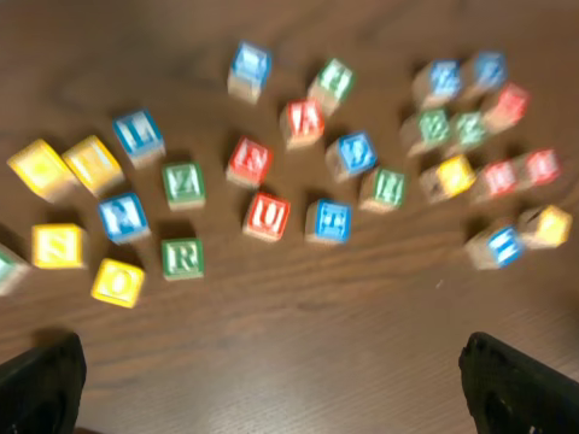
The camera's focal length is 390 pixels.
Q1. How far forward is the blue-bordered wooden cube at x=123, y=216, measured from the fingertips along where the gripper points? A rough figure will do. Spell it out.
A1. Twenty centimetres.

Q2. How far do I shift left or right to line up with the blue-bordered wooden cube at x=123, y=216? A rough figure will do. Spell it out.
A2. Left by eleven centimetres.

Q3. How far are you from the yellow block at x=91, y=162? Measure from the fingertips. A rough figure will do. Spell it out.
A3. Twenty-six centimetres.

